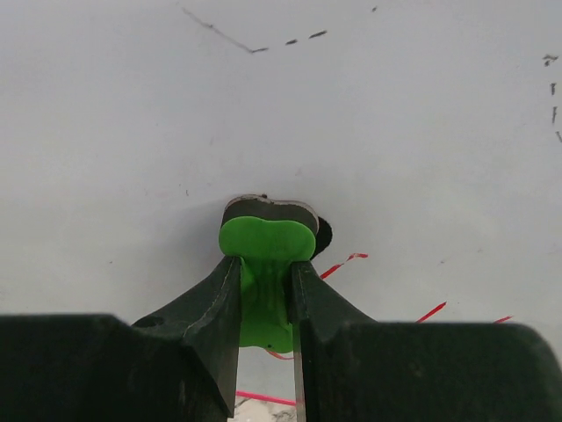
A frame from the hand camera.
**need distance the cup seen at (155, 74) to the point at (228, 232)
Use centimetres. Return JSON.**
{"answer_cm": null}

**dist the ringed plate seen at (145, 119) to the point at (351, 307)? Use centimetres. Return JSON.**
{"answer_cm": null}

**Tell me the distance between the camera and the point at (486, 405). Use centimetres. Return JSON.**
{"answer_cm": 2.9}

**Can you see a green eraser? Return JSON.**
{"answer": true}

